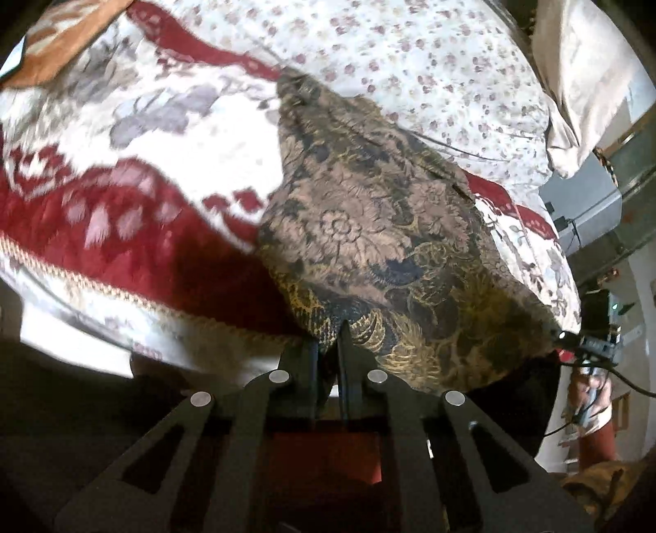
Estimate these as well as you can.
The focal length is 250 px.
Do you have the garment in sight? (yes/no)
Yes
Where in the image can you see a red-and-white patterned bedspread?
x=122, y=229
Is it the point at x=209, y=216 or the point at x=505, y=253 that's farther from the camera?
It's the point at x=505, y=253.
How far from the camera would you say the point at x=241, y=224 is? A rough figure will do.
It's 18 cm away.
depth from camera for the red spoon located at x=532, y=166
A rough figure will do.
I can't tell, because I don't see any red spoon.
